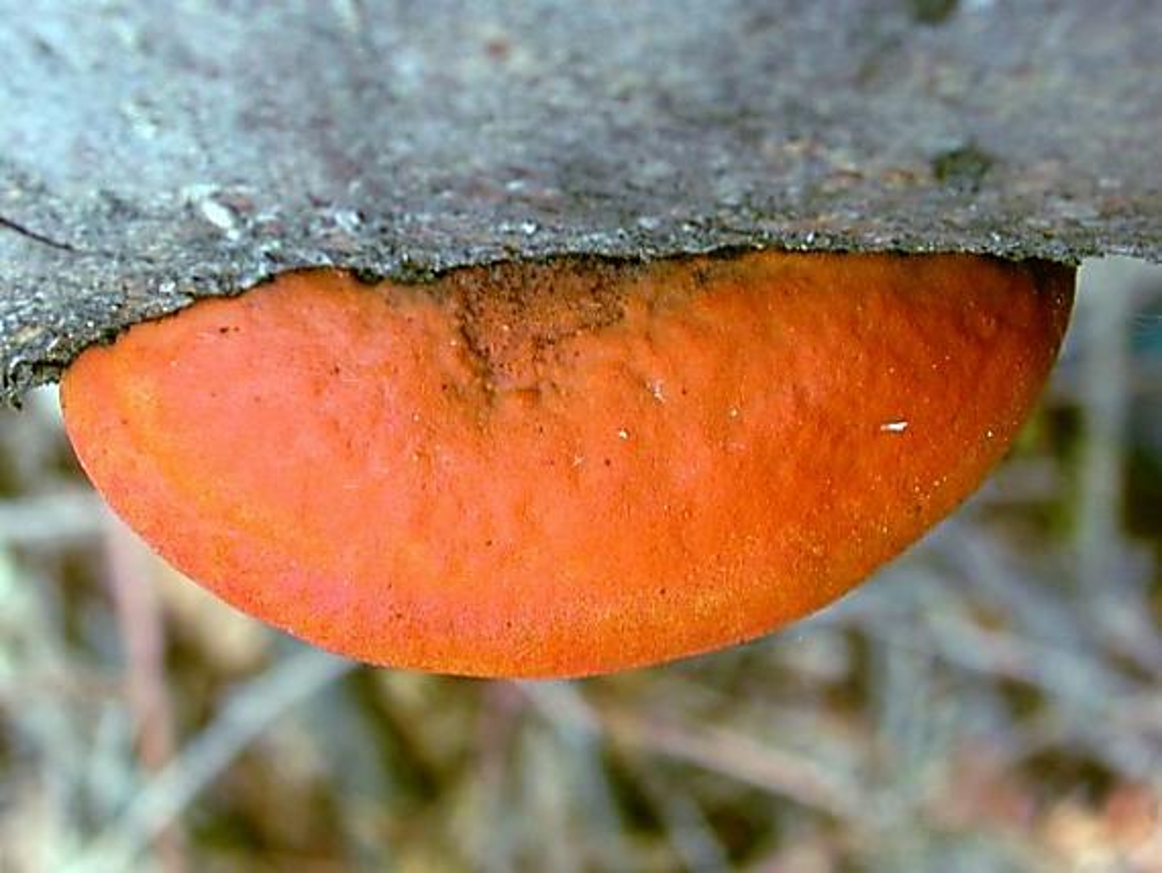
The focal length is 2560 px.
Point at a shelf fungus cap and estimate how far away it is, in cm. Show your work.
Location: (559, 441)
Edges: (94, 482), (1032, 400)
Size in pixels = sqrt((1032 - 94)^2 + (482 - 400)^2) = 942 px
Real size ≈ 6.0 cm
Distance from the camera = focal length * real size / size in pixels = 2560 * 6.0 / 942 = 16.3 cm
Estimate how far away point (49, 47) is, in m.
0.131
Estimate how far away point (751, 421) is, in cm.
16.3
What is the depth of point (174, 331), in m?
0.165
